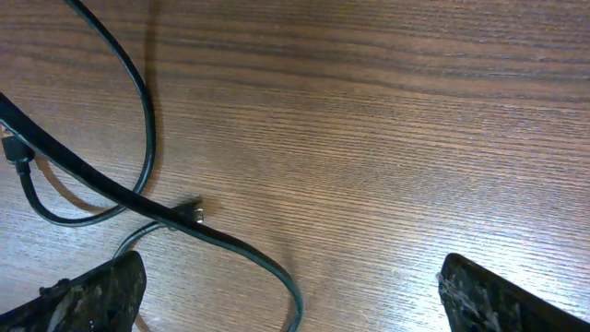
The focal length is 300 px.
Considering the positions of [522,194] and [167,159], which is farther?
[167,159]

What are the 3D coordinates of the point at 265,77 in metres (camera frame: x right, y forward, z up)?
(-0.016, 0.181, 0.053)

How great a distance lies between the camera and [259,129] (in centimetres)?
18.6

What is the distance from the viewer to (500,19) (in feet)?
0.497

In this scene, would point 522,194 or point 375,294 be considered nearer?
point 522,194

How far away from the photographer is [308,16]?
0.171 m

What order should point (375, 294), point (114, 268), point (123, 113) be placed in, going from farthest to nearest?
point (123, 113)
point (375, 294)
point (114, 268)

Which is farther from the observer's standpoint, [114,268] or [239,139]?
[239,139]

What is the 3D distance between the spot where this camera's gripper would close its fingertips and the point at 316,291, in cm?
10.9

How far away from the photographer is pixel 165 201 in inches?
8.13

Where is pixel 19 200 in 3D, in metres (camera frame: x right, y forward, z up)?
(-0.216, 0.235, -0.028)

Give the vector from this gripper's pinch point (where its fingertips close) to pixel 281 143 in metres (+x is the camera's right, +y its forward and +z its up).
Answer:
(-0.006, 0.089, 0.048)

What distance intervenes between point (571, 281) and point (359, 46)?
0.171 m

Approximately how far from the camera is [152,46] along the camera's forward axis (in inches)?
7.64

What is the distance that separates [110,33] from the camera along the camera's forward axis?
199 millimetres

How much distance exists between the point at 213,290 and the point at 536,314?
18.9 cm

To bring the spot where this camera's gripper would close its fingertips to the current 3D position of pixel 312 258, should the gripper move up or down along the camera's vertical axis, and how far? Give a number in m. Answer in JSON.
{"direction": "down", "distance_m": 0.024}

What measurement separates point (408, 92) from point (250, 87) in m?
0.093

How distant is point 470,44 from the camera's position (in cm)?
15.6

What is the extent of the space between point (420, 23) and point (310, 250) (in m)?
0.145

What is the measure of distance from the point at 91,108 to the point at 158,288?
0.451 feet

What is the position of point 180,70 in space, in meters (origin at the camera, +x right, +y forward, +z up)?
(-0.072, 0.192, 0.061)

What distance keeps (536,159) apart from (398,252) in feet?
0.289

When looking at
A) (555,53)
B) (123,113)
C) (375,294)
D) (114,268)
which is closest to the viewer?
(114,268)

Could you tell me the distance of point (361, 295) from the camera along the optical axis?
18.5 cm

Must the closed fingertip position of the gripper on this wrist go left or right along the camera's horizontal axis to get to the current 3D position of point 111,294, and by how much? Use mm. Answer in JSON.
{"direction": "left", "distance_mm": 47}

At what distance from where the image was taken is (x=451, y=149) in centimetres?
16.4
